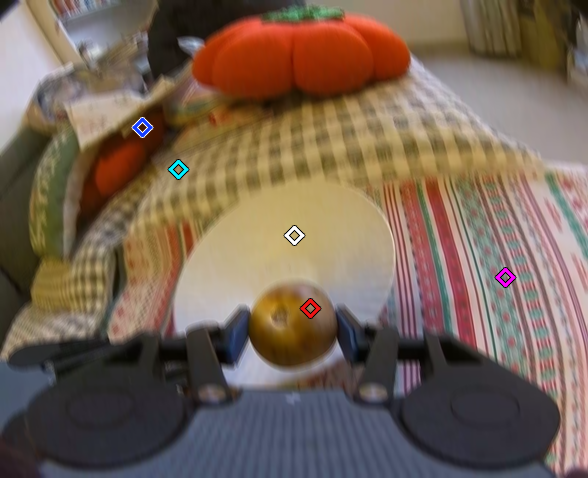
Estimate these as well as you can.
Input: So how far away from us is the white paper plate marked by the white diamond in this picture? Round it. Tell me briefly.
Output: Its depth is about 11 inches.
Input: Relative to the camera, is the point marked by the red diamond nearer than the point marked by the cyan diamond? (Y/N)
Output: Y
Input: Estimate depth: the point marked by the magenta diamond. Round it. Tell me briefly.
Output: Approximately 7 inches.
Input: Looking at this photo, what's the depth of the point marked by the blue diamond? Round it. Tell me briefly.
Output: Somewhere near 19 inches.
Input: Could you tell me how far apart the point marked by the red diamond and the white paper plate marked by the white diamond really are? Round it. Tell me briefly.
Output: Best guess: 7 inches.
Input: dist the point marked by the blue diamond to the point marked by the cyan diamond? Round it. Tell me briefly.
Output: Best guess: 9 inches.
